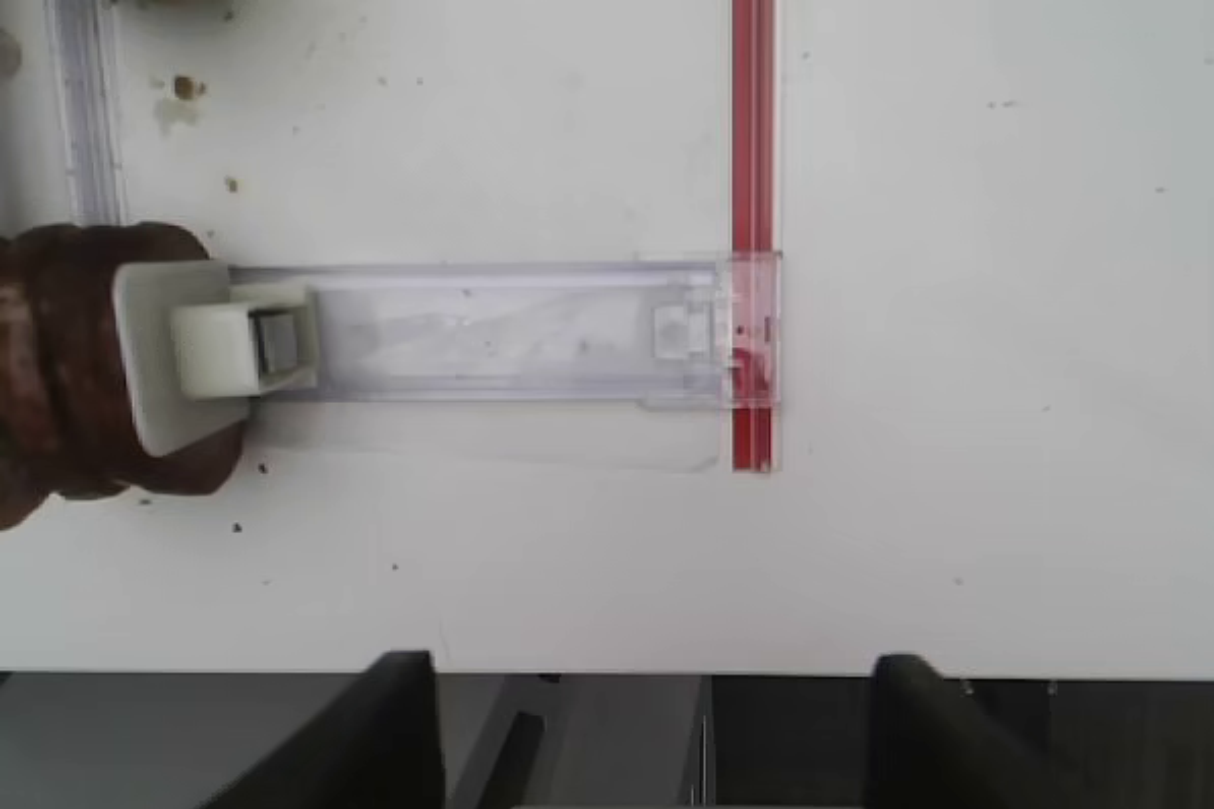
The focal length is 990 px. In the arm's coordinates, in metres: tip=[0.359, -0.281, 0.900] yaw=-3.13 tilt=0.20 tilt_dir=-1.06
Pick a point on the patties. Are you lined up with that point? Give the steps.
Patties: at (62, 366)
Going straight down, the gripper lands at: (704, 473)
Offset right in the picture ≈ -0.129 m
Offset up in the picture ≈ 0.032 m
Picture right, in the arm's axes = (cos(yaw), sin(yaw)) = (cos(-3.13), sin(-3.13)) = (-1.000, -0.012)
Picture up, in the arm's axes = (-sin(yaw), cos(yaw)) = (0.012, -1.000)
Move = offset right × picture right + offset up × picture up = -0.129 × (-1.000, -0.012) + 0.032 × (0.012, -1.000) = (0.129, -0.030) m
Target = tip + move = (0.359, -0.281) + (0.129, -0.030) = (0.488, -0.311) m
Distance to move = √(0.129² + (-0.030)²) = 0.132 m
Lined up (within 0.02 m)? 0.132 ≥ 0.02, so no
